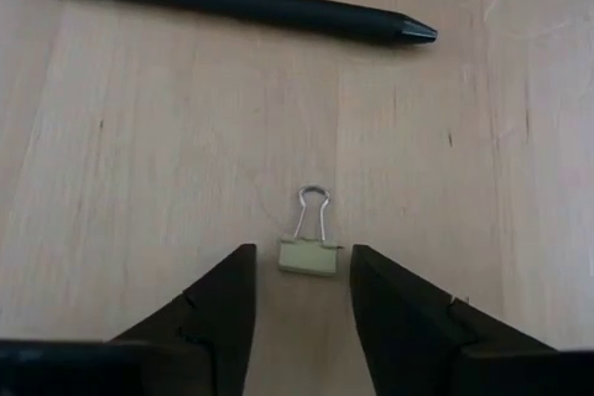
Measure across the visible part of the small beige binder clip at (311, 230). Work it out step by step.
Actual size ~ 2.3 cm
Edge pixels: (307, 272), (317, 186)
Size in the image = sqrt((317 - 307)**2 + (272 - 186)**2) = 87 px
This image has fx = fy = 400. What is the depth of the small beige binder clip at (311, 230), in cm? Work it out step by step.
Depth = focal length * actual size / size in the image = 400 * 2.3 / 87 = 10.6 cm
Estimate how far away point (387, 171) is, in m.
0.108
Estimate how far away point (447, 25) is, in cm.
11.8
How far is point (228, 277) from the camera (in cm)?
8.3
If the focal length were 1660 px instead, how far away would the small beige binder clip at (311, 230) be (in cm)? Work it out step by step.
Depth = focal length * actual size / size in the image = 1660 * 2.3 / 87 = 43.9 cm
